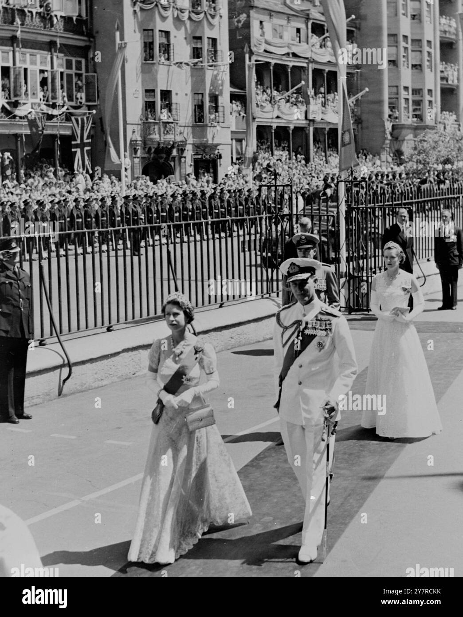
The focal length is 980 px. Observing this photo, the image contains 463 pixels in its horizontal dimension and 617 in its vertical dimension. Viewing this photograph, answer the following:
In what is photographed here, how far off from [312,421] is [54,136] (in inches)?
1446

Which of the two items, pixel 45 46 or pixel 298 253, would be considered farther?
pixel 45 46

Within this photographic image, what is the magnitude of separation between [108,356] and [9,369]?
1706mm

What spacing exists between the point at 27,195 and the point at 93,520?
20948 mm

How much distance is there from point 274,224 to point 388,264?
5891 millimetres

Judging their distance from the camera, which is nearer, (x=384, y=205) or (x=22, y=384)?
(x=22, y=384)

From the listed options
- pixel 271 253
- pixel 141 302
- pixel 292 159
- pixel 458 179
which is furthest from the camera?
pixel 292 159

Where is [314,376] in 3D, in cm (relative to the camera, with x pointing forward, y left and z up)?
(634, -54, -44)

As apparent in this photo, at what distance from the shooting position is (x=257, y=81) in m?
56.2

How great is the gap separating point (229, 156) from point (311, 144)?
9.71 metres

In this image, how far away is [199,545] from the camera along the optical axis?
247 inches

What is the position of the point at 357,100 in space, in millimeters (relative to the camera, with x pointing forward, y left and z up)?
(68562, -8851, 14545)

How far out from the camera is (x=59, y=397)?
1061 centimetres

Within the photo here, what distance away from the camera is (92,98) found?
143 ft

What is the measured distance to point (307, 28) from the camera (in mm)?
58562

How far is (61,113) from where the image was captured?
41.4 meters

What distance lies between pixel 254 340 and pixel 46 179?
20.9m

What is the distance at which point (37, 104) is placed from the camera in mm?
40688

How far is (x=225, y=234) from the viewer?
44.7ft

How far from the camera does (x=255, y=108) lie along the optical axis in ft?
174

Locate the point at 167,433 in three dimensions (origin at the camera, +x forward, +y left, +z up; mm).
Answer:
(6113, 398, -778)
